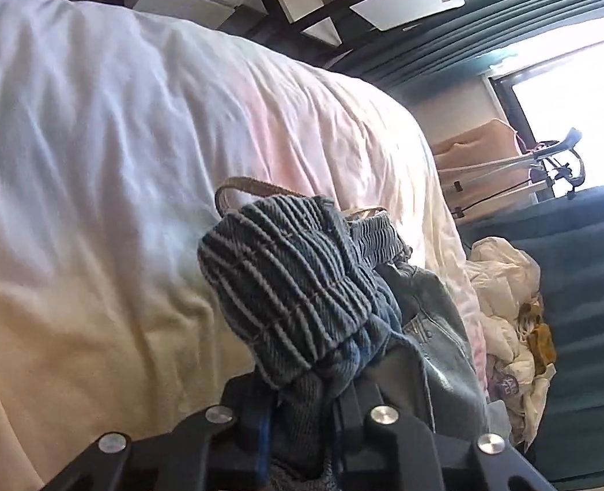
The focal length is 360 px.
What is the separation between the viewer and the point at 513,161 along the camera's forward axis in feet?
3.886

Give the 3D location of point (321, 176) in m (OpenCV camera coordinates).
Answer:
(0.020, -0.070, 0.355)

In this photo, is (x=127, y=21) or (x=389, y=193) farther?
(x=389, y=193)

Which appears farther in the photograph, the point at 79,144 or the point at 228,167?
the point at 228,167

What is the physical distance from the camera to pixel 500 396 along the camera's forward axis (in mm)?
1031

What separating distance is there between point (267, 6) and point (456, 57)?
0.899 m

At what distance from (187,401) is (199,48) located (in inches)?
10.62

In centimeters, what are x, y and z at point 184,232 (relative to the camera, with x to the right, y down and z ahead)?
(-7.1, -0.8, 20.5)

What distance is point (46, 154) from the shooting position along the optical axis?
5.76 inches

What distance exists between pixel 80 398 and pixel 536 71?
2.001m

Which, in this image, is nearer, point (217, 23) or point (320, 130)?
point (320, 130)

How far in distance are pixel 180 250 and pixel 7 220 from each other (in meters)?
0.103

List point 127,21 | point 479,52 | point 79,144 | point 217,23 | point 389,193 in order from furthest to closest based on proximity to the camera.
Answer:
point 479,52 → point 217,23 → point 389,193 → point 127,21 → point 79,144

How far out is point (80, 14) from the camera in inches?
6.89

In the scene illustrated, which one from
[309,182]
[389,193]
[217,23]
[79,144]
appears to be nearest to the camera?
[79,144]

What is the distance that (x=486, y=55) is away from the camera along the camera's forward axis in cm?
127.1

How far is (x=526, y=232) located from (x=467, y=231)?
0.949ft

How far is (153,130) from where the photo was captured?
0.207 metres

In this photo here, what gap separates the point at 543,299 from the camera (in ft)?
4.466

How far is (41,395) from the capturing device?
0.121 m

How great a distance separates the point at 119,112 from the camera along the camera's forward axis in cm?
18.9

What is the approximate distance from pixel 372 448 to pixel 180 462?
42mm

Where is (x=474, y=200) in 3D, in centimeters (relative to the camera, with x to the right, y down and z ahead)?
(72.6, -19.4, 135.8)
